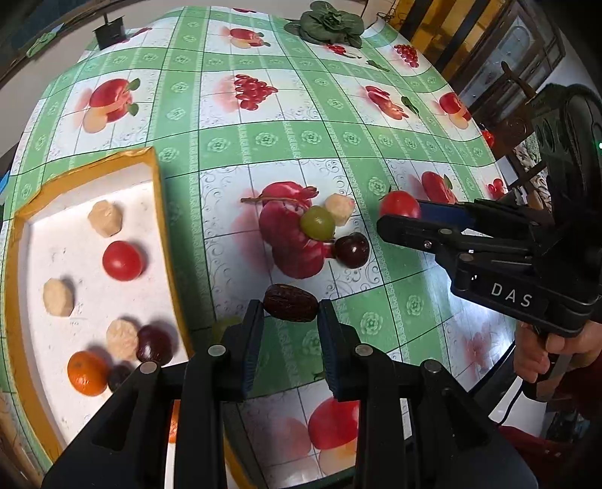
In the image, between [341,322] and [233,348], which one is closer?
[233,348]

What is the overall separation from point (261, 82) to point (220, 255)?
24.3 cm

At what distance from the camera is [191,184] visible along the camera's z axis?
0.614 ft

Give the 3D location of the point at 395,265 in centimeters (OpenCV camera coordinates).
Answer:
(9.7, 1.7, 19.7)

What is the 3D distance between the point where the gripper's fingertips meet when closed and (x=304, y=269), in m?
0.054

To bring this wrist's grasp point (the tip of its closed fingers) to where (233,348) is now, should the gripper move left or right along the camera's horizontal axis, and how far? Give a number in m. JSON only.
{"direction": "left", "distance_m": 0.021}

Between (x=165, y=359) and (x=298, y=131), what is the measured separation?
0.243 m

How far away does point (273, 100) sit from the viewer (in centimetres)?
24.1

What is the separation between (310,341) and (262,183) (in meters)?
0.138

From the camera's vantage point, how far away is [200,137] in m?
0.206

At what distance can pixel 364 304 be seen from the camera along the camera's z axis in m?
0.179

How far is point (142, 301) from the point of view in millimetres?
145

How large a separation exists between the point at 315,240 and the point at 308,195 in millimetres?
44

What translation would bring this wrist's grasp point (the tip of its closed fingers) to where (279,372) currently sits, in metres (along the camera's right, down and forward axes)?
(-0.007, 0.056, 0.020)

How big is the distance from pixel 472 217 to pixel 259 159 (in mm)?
188

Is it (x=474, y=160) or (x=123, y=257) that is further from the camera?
(x=474, y=160)

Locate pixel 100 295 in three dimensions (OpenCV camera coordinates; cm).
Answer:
(-15.1, 3.9, 13.7)

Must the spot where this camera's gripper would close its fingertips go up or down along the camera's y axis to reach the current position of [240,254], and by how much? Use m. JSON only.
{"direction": "up", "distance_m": 0.029}

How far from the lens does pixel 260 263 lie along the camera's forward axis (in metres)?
0.175

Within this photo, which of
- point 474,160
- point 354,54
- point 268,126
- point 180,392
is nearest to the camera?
point 180,392

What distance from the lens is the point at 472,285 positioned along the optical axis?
7.2 cm

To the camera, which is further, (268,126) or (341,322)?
(268,126)

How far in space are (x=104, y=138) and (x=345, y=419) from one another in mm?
362

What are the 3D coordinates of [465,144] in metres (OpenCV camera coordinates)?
(0.336, -0.195, 0.316)

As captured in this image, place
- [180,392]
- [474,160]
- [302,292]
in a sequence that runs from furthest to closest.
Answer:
[474,160] > [302,292] > [180,392]

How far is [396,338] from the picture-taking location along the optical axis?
0.571 feet

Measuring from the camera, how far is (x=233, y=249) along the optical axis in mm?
174
